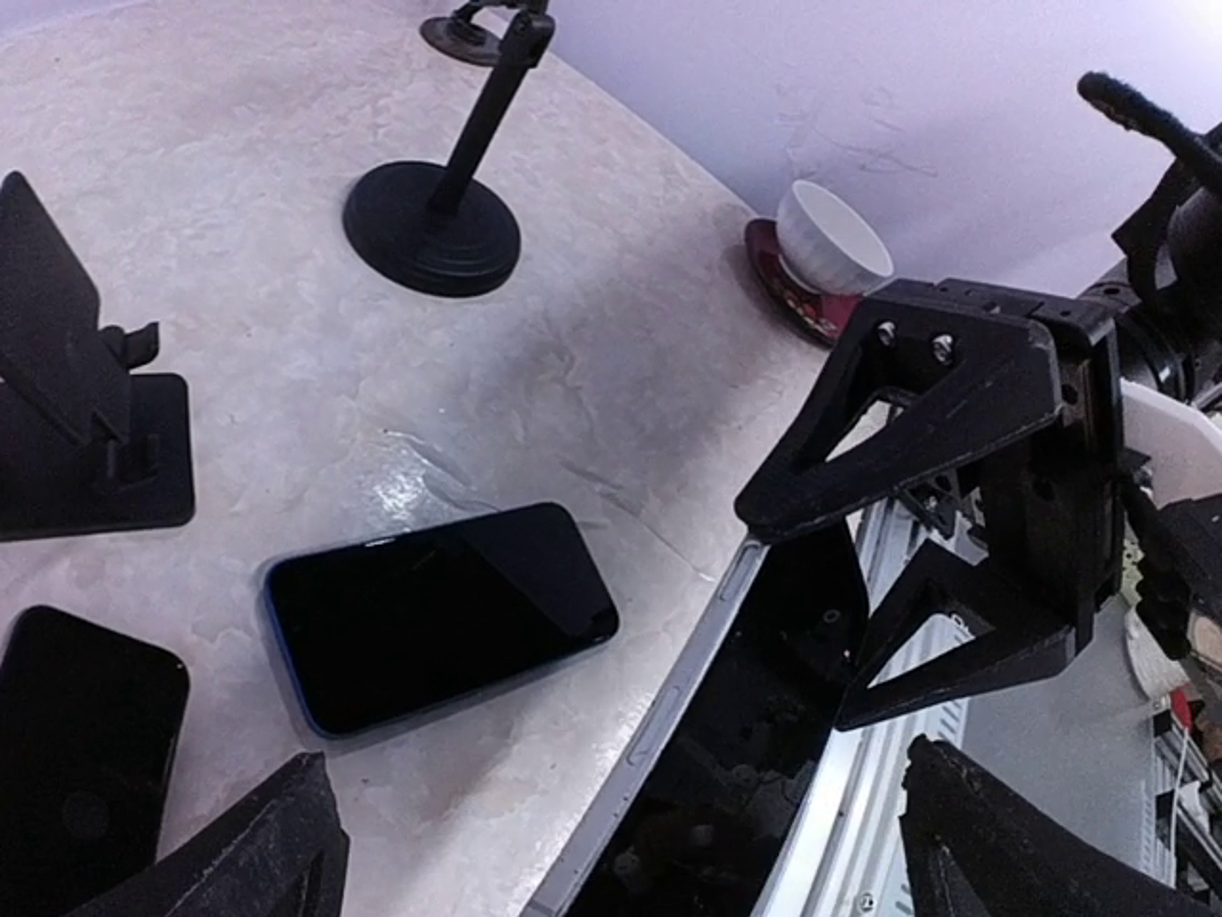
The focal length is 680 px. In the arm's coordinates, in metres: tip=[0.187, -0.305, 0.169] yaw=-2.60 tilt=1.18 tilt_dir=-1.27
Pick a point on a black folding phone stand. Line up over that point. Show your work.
Black folding phone stand: pixel (86, 476)
Where the gripper would land: (396, 847)
Gap right in the picture ~ -0.147 m
Gap up in the picture ~ 0.106 m
Picture right, in the arm's axes = (cos(yaw), sin(yaw)) = (cos(-2.60), sin(-2.60)) = (-0.857, -0.516)
Picture up, in the arm's axes = (-sin(yaw), cos(yaw)) = (0.516, -0.857)
Move = gap right * picture right + gap up * picture up = -0.147 * (-0.857, -0.516) + 0.106 * (0.516, -0.857) = (0.181, -0.015) m
Target = tip + move = (0.187, -0.305) + (0.181, -0.015) = (0.368, -0.320) m
Length of the move = sqrt(0.181**2 + (-0.015)**2) = 0.182 m
Already lined up (within 0.02 m)? 0.182 >= 0.02, so no
